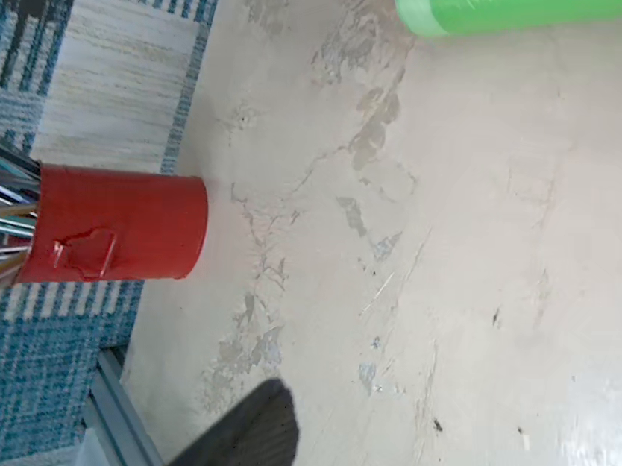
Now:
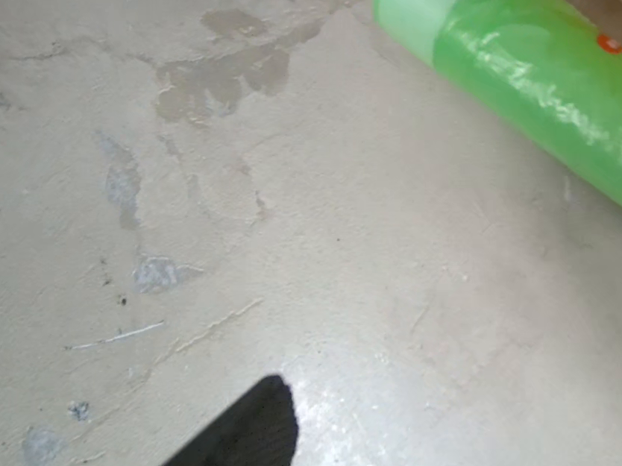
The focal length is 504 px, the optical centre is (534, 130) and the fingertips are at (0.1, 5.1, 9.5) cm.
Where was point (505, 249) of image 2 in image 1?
[536, 106]
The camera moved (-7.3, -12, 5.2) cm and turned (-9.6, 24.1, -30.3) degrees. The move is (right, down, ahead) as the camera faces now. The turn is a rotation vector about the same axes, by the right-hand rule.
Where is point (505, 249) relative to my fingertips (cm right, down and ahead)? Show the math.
Same point in image 1: (536, 106)
Lens distortion: small
With the camera's turn undone = (536, 106) rotated by (9.6, -24.1, 30.3) degrees = (357, -38)
Parallax in y = -38 - 249 = -287 px
Pixels from centre = -38 - 130 = -168 px
Depth = (focal length * move down - pixels from centre * move ahead) / parallax = (504 * (-12) - (-168) * 5.2) / (-287) = (-6048 - (-873.6)) / (-287) = -5174.4 / (-287) = 18.0 cm
Right of the camera ≈ -1.0 cm
Down from the camera ≈ 3.9 cm
From the fingertips = (right, down, depth) - fingertips = (-1.0, 3.9, 18.0) - (0.1, 5.1, 9.5) = (-1.1, -1.2, 8.5) cm
Between the fingers? no
